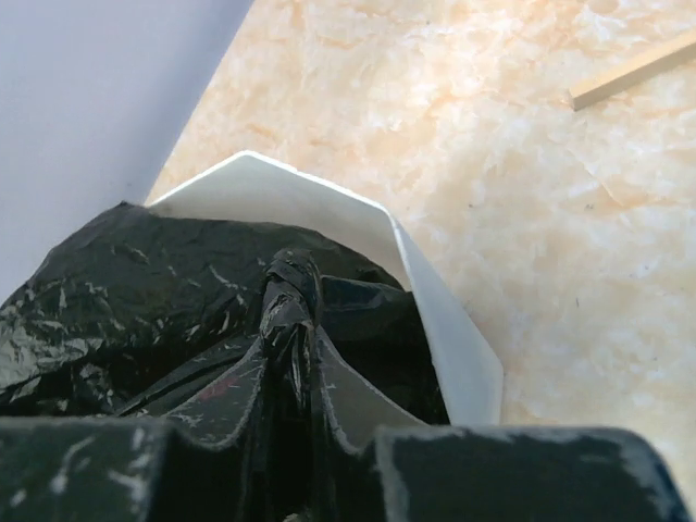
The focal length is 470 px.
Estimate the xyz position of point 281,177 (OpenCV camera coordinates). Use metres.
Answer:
(-0.032, -0.039, 0.219)

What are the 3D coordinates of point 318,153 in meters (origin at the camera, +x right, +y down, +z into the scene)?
(-0.038, -0.130, 0.570)

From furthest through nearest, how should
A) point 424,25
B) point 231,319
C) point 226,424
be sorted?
point 424,25 > point 231,319 > point 226,424

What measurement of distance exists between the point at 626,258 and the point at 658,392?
105 millimetres

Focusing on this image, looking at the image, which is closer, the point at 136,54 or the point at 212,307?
the point at 212,307

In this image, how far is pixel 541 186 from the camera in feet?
1.461

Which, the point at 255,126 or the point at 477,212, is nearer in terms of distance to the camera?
the point at 477,212

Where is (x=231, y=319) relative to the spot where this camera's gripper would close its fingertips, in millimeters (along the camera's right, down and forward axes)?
(-31, 3, 43)

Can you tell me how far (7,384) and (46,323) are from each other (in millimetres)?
31

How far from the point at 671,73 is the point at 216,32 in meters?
0.607

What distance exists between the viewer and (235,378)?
0.306 ft

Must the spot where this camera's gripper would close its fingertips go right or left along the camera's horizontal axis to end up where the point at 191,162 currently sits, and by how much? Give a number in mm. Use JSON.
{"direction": "left", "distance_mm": 213}

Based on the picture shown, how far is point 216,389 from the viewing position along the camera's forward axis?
3.43 inches

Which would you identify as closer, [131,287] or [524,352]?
[131,287]

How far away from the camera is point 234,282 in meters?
0.197

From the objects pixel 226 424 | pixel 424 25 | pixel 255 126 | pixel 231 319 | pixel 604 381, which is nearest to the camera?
pixel 226 424

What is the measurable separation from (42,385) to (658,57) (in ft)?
1.612

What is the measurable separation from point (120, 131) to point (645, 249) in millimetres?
675

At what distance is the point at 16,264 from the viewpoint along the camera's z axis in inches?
25.59

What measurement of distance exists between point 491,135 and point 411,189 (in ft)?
0.304

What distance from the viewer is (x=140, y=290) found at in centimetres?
20.0

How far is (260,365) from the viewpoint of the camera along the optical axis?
10.2cm

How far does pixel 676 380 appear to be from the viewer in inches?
14.53

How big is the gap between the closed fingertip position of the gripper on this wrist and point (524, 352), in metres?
0.324

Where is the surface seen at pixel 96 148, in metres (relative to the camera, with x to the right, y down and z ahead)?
(-0.375, -0.168, 0.667)

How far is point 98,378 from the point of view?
7.50 inches

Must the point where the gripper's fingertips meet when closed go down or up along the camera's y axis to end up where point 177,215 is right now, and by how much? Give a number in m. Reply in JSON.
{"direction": "up", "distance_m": 0.047}
